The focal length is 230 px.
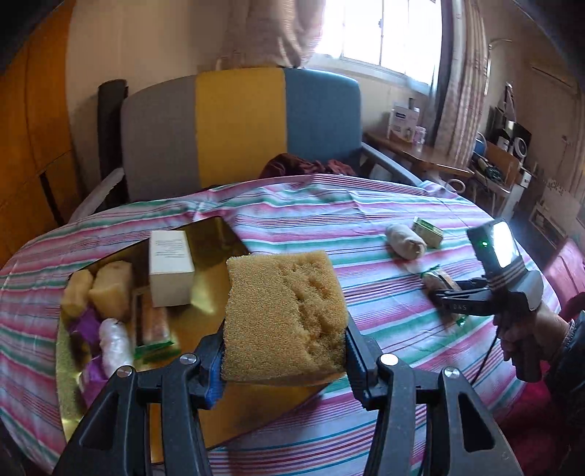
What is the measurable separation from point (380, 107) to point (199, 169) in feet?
3.749

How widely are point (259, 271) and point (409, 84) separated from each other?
1.690 metres

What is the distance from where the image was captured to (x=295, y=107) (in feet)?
2.652

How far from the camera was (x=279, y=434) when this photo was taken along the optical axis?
0.160m

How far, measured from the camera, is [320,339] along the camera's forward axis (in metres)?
0.094

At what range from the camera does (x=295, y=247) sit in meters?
0.362

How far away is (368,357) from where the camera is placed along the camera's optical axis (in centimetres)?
7.7

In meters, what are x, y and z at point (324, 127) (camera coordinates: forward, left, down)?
(0.872, -0.164, -0.569)

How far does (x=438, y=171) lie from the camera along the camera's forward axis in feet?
2.959

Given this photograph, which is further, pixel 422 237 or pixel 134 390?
pixel 422 237

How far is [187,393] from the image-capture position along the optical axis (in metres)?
0.058

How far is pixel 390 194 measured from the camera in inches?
21.40

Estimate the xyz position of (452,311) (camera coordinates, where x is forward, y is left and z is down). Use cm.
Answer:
(22.2, -20.6, 6.8)

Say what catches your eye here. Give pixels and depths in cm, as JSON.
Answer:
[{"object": "snack packet", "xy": [154, 330], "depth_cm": 21.1}, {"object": "white box", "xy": [170, 269], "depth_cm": 22.2}, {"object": "white wrapped roll", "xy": [115, 341], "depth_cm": 18.1}, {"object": "yellow-brown sponge", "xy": [283, 315], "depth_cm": 9.8}, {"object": "gold tray", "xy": [216, 249], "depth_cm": 34.1}]

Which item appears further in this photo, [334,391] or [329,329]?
[334,391]

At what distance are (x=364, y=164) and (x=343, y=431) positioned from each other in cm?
142.6

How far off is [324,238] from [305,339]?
306 millimetres

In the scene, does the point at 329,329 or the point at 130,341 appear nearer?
the point at 329,329
